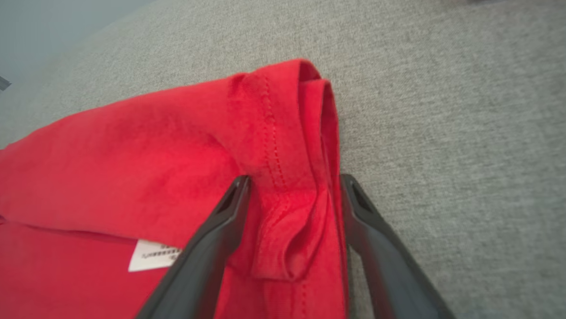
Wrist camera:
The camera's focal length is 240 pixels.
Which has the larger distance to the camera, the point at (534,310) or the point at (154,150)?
point at (154,150)

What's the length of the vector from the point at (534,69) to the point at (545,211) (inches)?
2.3

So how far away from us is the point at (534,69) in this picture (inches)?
3.5

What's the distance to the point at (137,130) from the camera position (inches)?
5.2

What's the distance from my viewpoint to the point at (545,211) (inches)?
2.8

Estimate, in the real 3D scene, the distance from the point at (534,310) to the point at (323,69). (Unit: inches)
4.8

